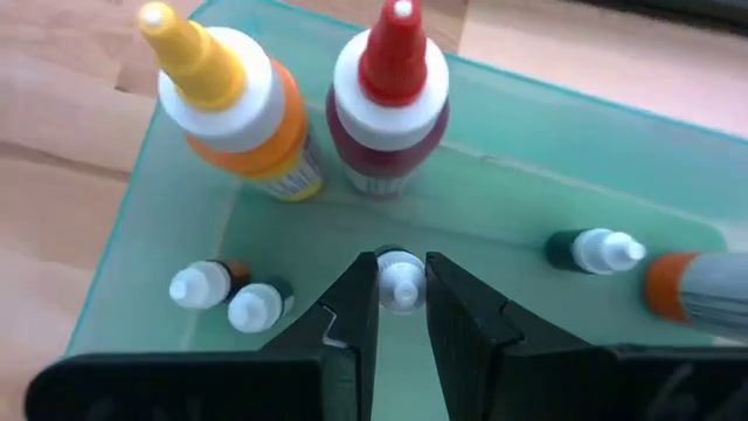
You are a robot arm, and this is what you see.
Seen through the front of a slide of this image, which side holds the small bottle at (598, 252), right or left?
Right

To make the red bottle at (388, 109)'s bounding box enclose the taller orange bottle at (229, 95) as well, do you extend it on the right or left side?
Left

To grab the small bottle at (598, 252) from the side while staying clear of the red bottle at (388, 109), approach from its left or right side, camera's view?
Right

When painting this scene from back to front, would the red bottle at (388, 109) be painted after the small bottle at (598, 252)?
Yes

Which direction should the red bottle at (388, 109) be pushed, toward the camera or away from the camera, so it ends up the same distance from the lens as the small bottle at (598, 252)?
Away from the camera

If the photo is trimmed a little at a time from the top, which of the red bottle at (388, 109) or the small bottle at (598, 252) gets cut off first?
The red bottle

